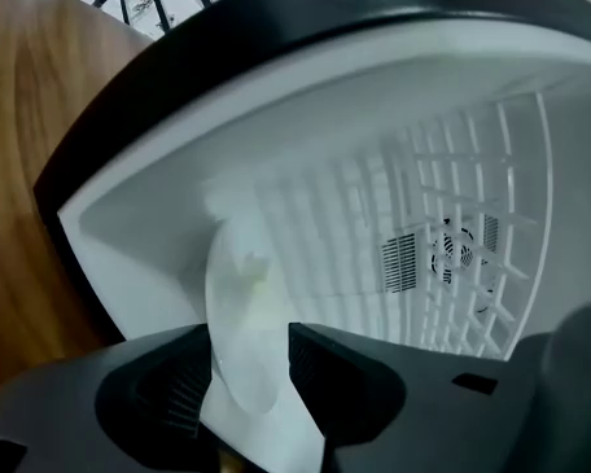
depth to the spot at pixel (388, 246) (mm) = 283
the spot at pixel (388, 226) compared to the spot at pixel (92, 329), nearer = spot at pixel (92, 329)
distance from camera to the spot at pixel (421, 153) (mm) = 238
